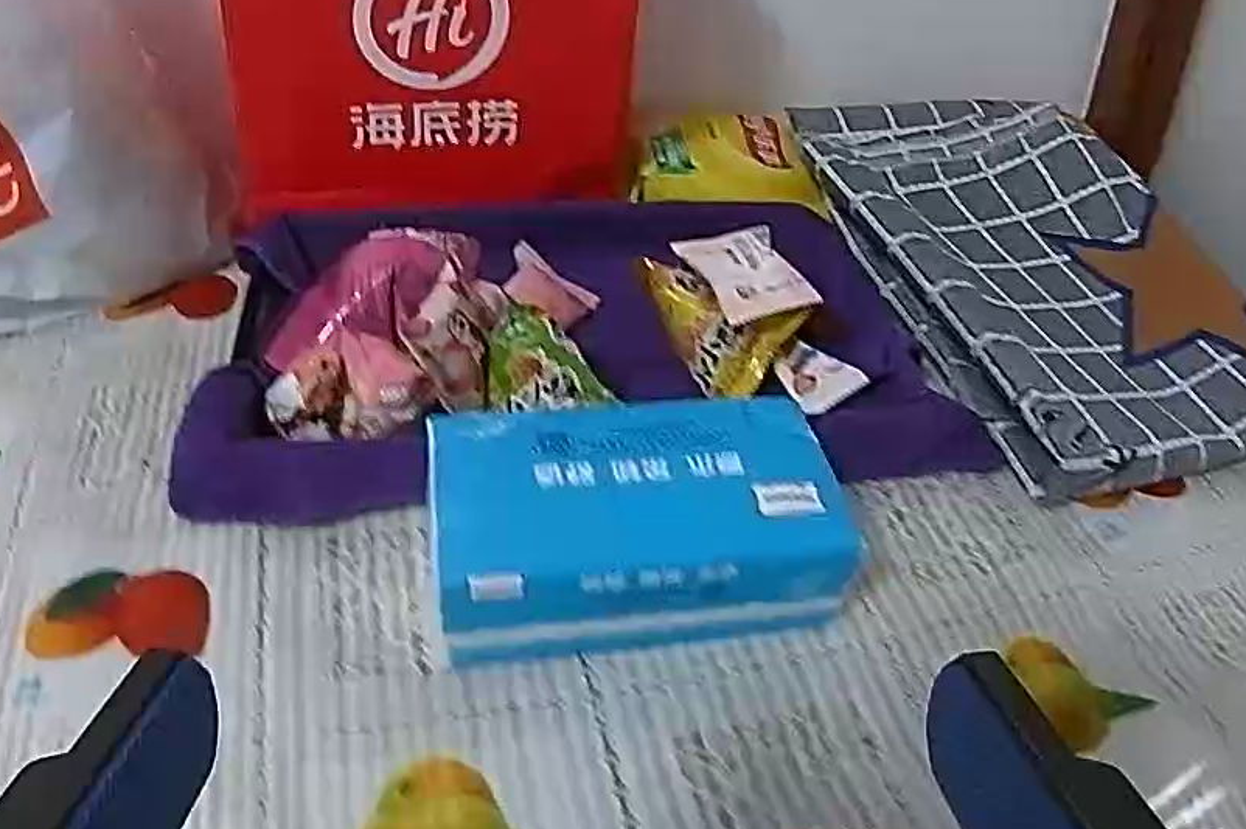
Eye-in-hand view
### To place the blue tissue pack at (x=645, y=525) at the purple tray at (x=280, y=478), which direction across the image would it travel, left or right?
Left.

### The spot occupied by the purple tray at (x=280, y=478) is where the folded checked cloth at (x=1057, y=284) needs to end up; what move in the camera's left/right, up/down and forward/back directions gets it there? I need it in m.
0.432 m left, 0.107 m down, 0.162 m back.

### With respect to the red paper bag at (x=431, y=5), is the folded checked cloth at (x=1057, y=284) on the right or the left as seen in the photo?
Right.

### With respect to the camera, is the blue tissue pack at (x=645, y=525) moved farther or closer when it's brought to the folded checked cloth at (x=1057, y=284)?
Farther.

### Does the blue tissue pack at (x=645, y=525) measure under 0.07 m across? Reply YES or NO.
NO.

### The direction from the blue tissue pack at (x=645, y=525) to the red paper bag at (x=431, y=5) in the image: down or up?
Up.

